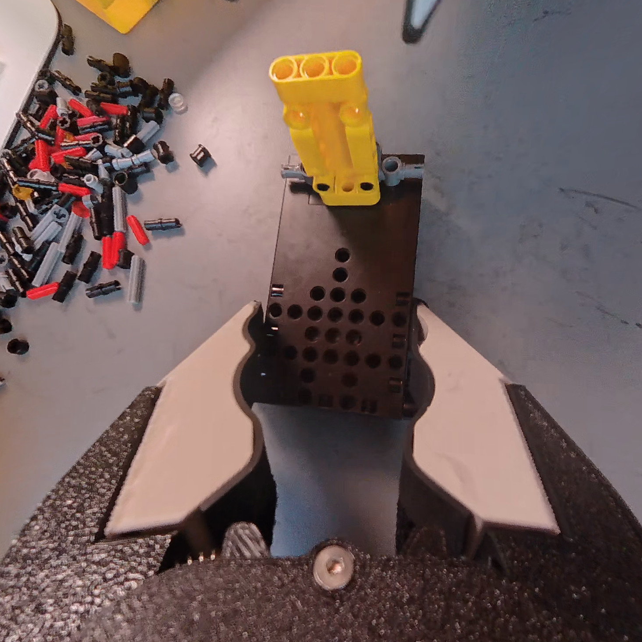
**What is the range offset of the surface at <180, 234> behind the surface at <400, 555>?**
1.9 inches

